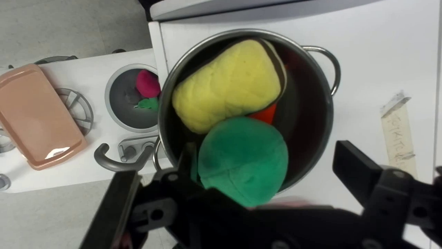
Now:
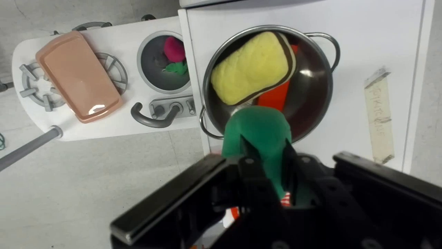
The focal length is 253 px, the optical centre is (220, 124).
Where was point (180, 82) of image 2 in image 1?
[154, 119]
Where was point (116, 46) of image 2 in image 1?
[81, 81]
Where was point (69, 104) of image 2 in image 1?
[20, 148]
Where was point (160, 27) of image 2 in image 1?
[133, 60]
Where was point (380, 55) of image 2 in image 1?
[396, 78]
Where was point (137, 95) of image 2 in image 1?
[105, 135]
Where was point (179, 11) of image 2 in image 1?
[150, 24]
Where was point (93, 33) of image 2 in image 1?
[54, 67]
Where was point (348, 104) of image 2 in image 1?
[363, 138]
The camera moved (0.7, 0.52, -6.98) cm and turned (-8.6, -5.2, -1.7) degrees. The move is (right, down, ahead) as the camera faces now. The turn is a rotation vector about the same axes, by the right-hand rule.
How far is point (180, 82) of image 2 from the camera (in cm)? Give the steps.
Same point in image 1: (154, 119)
Lens distortion: small
With the camera's turn undone = (154, 119) rotated by (8.6, 5.2, 1.7) degrees = (178, 79)
Parallax in y = 79 - 82 = -3 px, too small to triangulate
Depth by eye: about 68.5 cm
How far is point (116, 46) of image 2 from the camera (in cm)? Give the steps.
Same point in image 1: (81, 81)
Lens distortion: small
With the camera's turn undone = (81, 81) rotated by (8.6, 5.2, 1.7) degrees = (107, 40)
Parallax in x = 107 - 116 = -9 px, too small to triangulate
Depth by eye: about 65.5 cm
